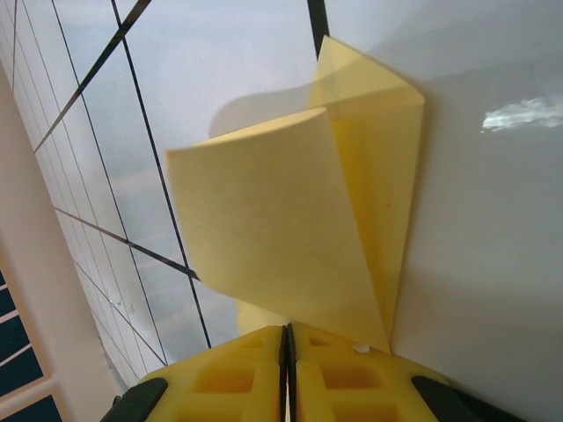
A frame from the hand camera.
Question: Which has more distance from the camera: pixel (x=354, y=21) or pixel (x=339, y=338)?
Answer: pixel (x=339, y=338)

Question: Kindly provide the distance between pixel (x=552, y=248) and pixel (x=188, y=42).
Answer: 9.6 cm

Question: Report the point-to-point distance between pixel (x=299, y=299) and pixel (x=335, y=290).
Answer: 1.2 cm

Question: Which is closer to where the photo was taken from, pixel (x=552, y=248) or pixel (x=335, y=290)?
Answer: pixel (x=552, y=248)

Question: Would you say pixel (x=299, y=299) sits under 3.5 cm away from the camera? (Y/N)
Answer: N

